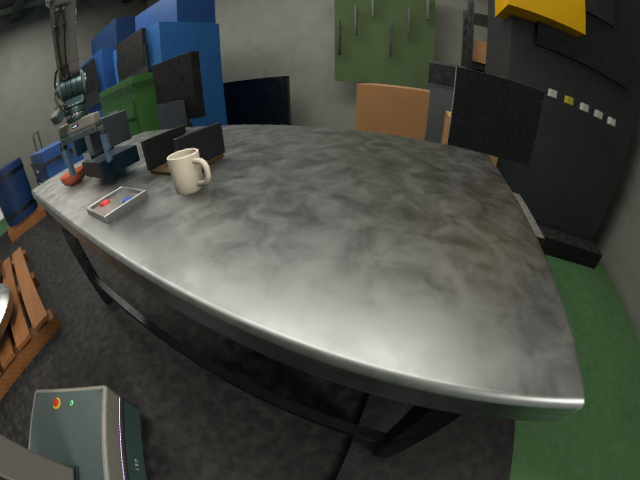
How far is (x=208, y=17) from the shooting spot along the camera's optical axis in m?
2.30

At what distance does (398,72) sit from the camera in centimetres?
293.0

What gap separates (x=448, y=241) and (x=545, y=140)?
1.81 metres

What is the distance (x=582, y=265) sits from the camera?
1351 millimetres

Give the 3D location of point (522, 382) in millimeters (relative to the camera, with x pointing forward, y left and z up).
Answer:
(153, -176, -124)

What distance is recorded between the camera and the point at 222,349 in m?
1.02

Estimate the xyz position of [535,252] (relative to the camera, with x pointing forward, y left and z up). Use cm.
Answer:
(29.4, -32.1, -1.9)

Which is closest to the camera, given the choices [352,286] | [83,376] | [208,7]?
[352,286]

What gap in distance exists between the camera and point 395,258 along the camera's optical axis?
29.4 centimetres

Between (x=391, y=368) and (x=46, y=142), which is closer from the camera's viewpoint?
(x=391, y=368)

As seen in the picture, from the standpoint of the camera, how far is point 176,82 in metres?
1.39

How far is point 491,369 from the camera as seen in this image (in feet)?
0.56

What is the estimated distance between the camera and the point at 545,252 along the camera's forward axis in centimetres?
148.1

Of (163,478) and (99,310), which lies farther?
(99,310)

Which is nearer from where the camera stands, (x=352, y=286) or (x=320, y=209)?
(x=352, y=286)

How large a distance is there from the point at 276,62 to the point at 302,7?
1.12 m

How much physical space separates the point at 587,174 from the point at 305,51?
13.767 feet

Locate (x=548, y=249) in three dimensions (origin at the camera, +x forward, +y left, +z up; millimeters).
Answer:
(1457, -1761, -73)

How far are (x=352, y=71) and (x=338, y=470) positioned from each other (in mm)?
4080

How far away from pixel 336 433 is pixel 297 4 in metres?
5.13

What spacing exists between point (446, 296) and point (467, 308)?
0.03m

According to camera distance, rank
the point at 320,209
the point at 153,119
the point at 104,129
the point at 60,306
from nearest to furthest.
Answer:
1. the point at 320,209
2. the point at 104,129
3. the point at 60,306
4. the point at 153,119

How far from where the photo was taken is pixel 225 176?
1.673 ft
